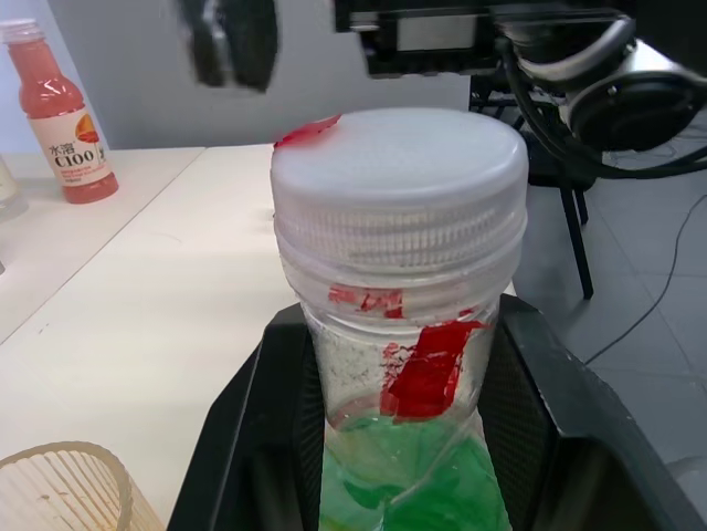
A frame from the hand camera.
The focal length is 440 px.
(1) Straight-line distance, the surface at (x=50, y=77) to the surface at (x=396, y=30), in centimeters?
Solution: roughly 51.3 centimetres
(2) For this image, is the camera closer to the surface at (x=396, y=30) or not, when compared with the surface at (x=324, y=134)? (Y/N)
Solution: N
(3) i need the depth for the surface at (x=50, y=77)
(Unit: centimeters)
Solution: roughly 47.3 centimetres
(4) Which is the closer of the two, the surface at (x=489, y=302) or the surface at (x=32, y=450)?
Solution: the surface at (x=489, y=302)
